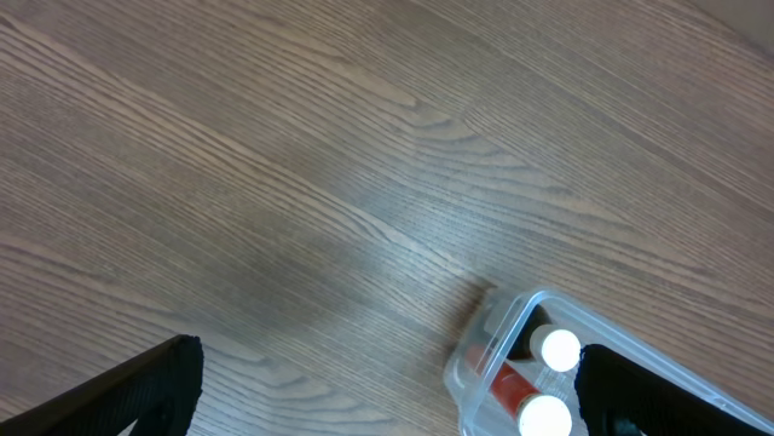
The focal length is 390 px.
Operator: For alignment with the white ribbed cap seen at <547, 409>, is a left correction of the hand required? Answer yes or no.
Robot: no
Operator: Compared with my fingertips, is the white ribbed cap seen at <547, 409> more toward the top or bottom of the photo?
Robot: bottom
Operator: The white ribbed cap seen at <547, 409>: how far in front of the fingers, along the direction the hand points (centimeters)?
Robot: 10.0
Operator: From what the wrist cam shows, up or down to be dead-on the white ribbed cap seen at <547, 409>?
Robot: down
